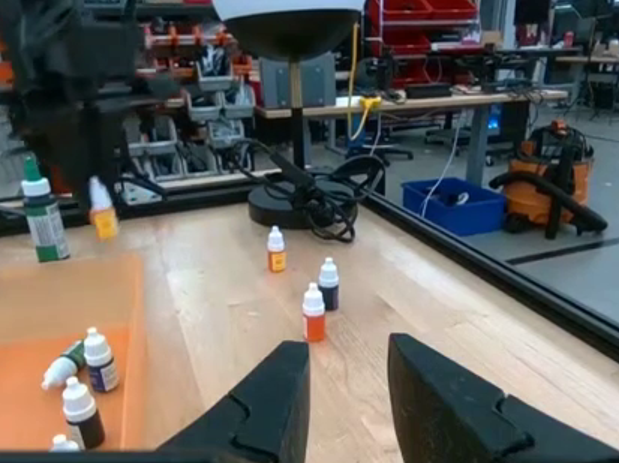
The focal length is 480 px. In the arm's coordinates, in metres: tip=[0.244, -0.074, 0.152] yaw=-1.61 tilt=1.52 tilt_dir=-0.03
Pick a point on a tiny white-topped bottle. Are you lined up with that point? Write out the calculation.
Tiny white-topped bottle: at (105, 379)
Where the gripper would land, going straight down: below the image
Error right in the image ≈ -0.159 m
Error up in the image ≈ 0.193 m
Image right, in the arm's axes = (cos(yaw), sin(yaw)) = (cos(-1.61), sin(-1.61)) = (-0.039, -0.999)
Image up, in the arm's axes = (-sin(yaw), cos(yaw)) = (0.999, -0.039)
Move = error right * image right + error up * image up = -0.159 * (-0.039, -0.999) + 0.193 * (0.999, -0.039) = (0.199, 0.151) m
New position = tip + move = (0.244, -0.074) + (0.199, 0.151) = (0.443, 0.077) m
Length of the move = sqrt(0.199^2 + 0.151^2) = 0.250 m
Lined up (within 0.02 m)? 0.250 >= 0.02, so no
